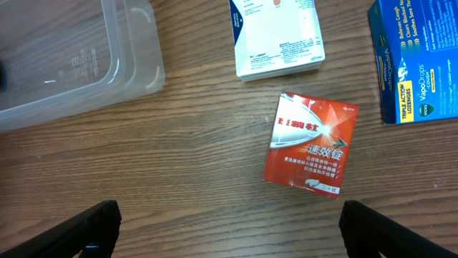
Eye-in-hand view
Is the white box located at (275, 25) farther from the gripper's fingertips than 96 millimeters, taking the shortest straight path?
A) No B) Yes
B
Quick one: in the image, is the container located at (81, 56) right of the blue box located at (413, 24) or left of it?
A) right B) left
B
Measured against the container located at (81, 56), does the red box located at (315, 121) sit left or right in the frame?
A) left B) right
B
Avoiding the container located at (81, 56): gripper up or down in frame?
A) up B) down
B
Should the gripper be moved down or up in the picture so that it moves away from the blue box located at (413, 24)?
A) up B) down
B
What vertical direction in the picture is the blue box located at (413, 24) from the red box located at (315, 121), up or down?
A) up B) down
A
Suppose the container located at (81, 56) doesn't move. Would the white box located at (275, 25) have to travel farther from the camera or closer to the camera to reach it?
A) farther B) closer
A
